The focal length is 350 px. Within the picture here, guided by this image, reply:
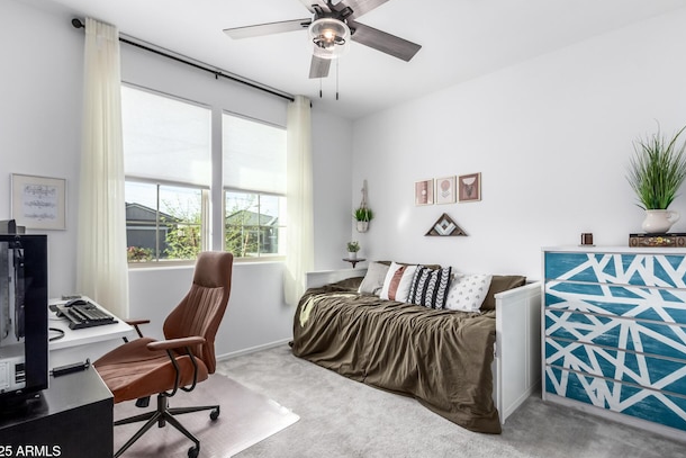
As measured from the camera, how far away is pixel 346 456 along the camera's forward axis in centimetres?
193

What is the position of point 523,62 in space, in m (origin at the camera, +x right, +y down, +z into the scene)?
(1.64, -1.51, 3.20)

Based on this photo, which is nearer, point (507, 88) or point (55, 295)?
point (55, 295)

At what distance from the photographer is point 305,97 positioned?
13.3 feet

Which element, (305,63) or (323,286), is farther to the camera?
(323,286)

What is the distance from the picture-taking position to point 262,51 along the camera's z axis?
3.04 m

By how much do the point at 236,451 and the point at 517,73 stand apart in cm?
369

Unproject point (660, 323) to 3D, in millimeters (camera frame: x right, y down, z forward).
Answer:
(1951, 580, 2155)

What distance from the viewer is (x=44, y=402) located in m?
1.03

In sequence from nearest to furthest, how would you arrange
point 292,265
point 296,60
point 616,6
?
point 616,6 → point 296,60 → point 292,265

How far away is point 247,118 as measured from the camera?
3661 millimetres

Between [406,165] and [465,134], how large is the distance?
759mm

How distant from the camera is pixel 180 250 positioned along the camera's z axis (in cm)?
324

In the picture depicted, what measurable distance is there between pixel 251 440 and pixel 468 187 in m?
2.90

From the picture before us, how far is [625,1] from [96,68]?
3776mm

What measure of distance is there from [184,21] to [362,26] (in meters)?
1.47

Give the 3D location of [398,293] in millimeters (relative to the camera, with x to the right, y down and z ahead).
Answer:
(549, 632, 3445)

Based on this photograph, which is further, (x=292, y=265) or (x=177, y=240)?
(x=292, y=265)

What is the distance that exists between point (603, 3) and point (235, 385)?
3860 millimetres

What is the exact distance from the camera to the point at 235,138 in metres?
3.58

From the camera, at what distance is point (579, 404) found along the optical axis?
245 cm

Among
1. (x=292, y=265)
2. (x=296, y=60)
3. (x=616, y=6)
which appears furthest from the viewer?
(x=292, y=265)

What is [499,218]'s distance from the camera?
3346 mm
